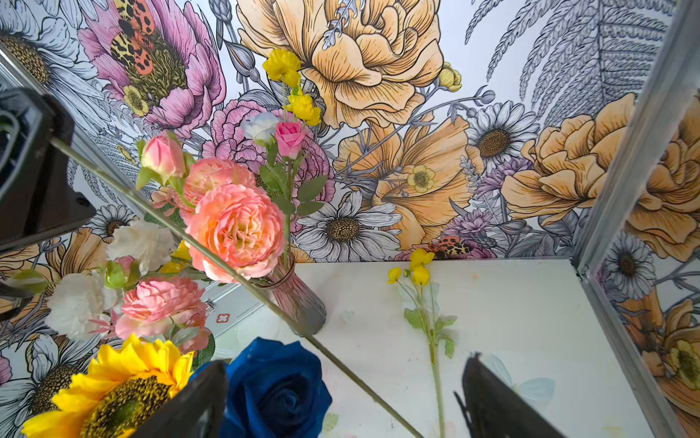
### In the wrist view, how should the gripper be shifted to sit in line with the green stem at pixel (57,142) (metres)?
Left 0.158 m and up 0.068 m.

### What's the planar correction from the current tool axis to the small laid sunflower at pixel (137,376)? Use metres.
Left 0.142 m and down 0.071 m.

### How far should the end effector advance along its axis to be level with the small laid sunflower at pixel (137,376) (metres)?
0.044 m.

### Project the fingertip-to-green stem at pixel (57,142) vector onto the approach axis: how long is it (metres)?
0.076 m.

